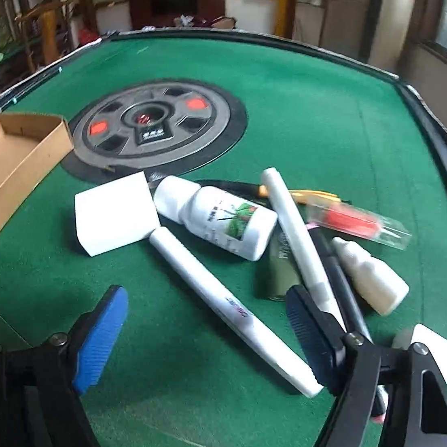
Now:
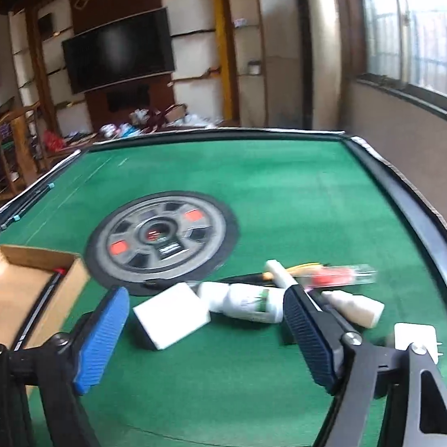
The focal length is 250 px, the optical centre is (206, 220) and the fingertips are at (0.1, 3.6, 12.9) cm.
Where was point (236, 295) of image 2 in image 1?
[204, 202]
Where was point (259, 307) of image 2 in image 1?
[233, 230]
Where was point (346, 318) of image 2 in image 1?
[353, 287]
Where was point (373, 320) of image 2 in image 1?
[392, 305]
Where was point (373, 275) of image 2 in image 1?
[402, 239]
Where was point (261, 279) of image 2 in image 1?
[254, 194]
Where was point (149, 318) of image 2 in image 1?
[86, 212]
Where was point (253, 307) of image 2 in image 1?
[224, 226]
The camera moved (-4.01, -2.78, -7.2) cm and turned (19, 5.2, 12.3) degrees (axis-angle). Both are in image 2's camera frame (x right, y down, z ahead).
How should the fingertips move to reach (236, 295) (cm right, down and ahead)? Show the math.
Same point in image 1: (204, 202)
Lens distortion: small
With the camera's turn undone = (204, 202) rotated by (-19, -5.2, -12.3) degrees = (186, 289)
Disparity in x = 186 − 236 = -50 px
Pixels from centre = 186 − 206 = -20 px
Depth = (focal length × move right − pixels from centre × move ahead) ÷ disparity = (250 × (-4.01) − (-20) × (-7.2)) ÷ (-50) = (-1002.5 − 144) ÷ (-50) = -1146.5 ÷ (-50) = 22.9 cm
Right of the camera ≈ 2.8 cm
Down from the camera ≈ 7.1 cm
Offset = (right, down, depth) − fingertips = (2.8, 7.1, 22.9) − (0.1, 3.6, 12.9) = (2.7, 3.5, 10.0) cm
Is that point where the fingertips would close? no
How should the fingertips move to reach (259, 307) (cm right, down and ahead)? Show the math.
Same point in image 1: (233, 230)
Lens distortion: too large to triangulate
Depth ≈ 20.7 cm
Right of the camera ≈ 4.7 cm
Down from the camera ≈ 7.7 cm
Offset = (right, down, depth) − fingertips = (4.7, 7.7, 20.7) − (0.1, 3.6, 12.9) = (4.6, 4.1, 7.8) cm
Is that point where the fingertips would close? no
